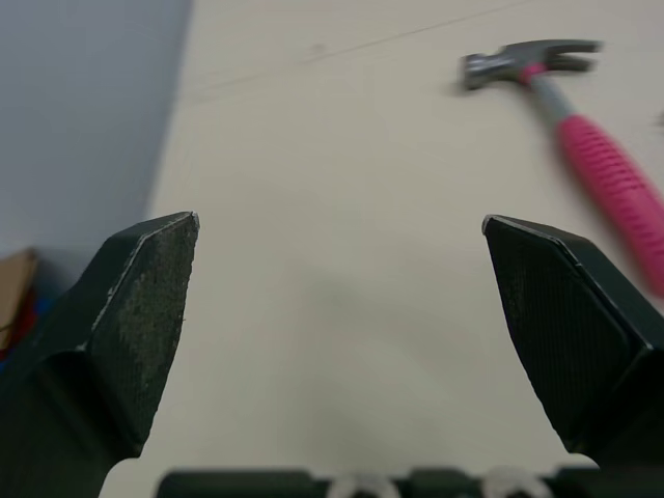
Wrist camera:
| depth to point (11, 260) (millimetres) | 856 |
| point (583, 319) depth estimate (millimetres) | 64 |
| point (522, 305) observed depth (millimetres) | 81 |
| distance between point (527, 283) and point (562, 418) (millimetres) | 25 |
